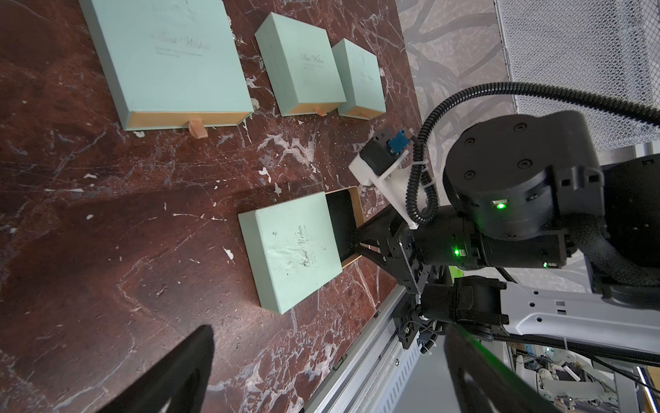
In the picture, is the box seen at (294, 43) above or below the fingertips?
The box seen at (294, 43) appears above the fingertips in the picture.
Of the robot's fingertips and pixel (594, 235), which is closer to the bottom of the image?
The robot's fingertips are nearer the bottom of the image than pixel (594, 235).
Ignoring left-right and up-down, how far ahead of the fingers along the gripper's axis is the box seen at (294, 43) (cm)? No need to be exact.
About 25 cm along the axis.
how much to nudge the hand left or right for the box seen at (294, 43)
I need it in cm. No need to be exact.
About 4 cm to the left.
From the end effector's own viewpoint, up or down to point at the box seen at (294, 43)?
Camera frame says up.
